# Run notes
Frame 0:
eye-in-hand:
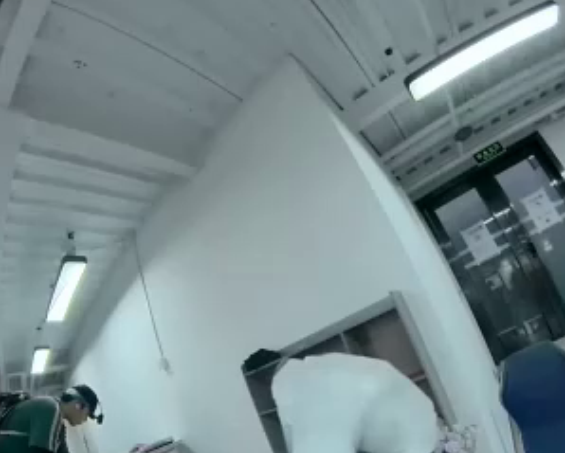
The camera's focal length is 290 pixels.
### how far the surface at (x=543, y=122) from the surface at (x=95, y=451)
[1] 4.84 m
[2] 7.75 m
2

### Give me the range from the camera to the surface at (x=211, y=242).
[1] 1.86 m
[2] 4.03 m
1

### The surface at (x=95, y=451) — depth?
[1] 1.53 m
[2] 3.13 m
2

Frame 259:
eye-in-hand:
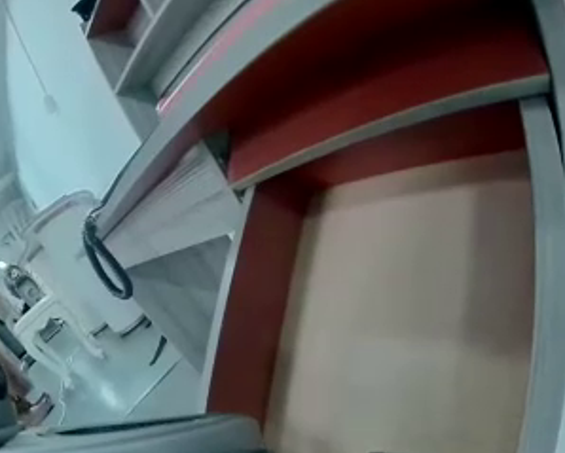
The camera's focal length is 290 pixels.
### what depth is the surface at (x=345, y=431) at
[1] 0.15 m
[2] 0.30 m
1

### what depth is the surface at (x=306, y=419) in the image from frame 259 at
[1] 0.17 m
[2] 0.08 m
1

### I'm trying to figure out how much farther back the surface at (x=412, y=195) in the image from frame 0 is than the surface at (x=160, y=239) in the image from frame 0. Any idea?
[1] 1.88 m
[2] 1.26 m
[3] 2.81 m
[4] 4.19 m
2

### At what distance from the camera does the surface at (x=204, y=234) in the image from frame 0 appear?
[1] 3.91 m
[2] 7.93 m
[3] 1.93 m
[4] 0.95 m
3

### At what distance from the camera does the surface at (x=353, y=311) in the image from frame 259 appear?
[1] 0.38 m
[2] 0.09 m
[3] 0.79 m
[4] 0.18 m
4

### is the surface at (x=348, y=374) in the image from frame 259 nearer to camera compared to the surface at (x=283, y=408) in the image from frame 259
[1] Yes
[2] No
1

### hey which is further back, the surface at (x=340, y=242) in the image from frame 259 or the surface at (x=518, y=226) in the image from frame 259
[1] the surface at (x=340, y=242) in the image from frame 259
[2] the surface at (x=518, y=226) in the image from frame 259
1

